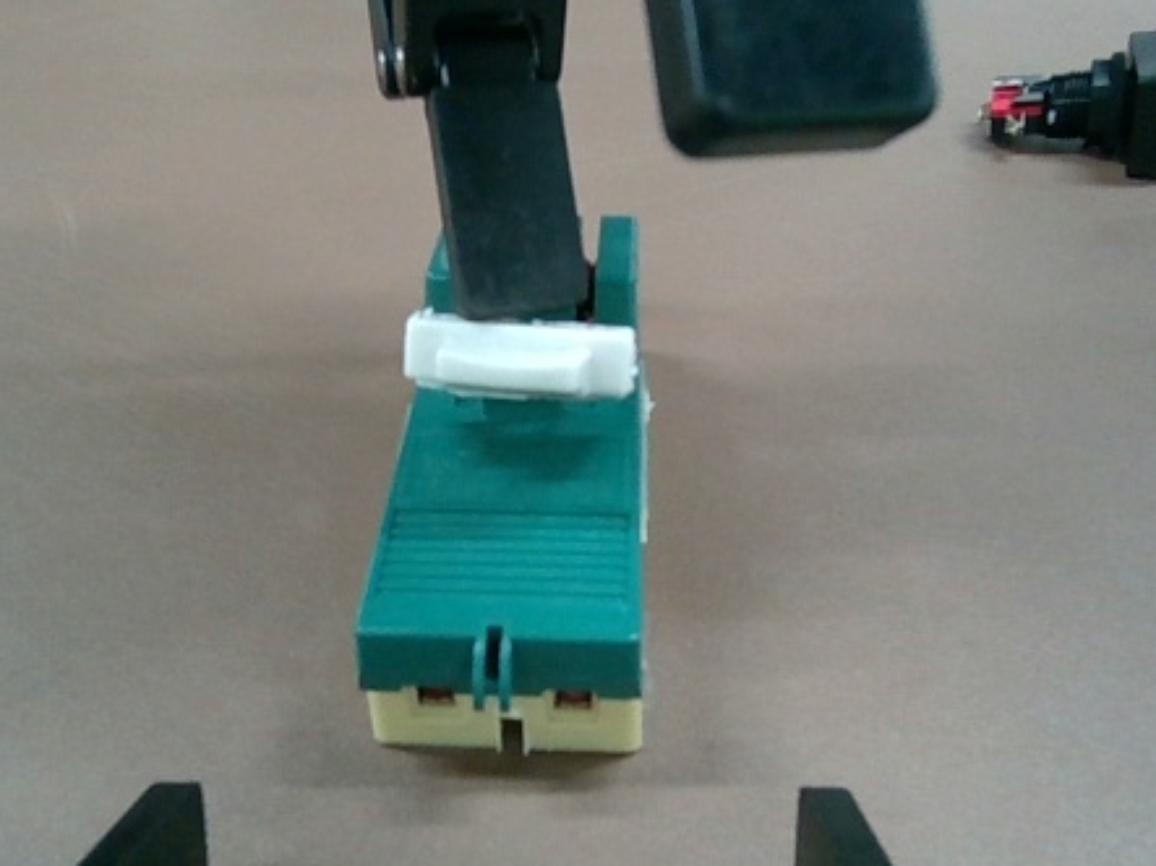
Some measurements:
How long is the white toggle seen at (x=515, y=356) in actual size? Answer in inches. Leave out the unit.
1.5
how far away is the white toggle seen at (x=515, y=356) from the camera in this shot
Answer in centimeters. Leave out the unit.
16.7
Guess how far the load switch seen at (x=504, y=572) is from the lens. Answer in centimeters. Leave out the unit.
15.7
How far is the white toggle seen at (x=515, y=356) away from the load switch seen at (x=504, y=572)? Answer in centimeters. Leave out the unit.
3.6
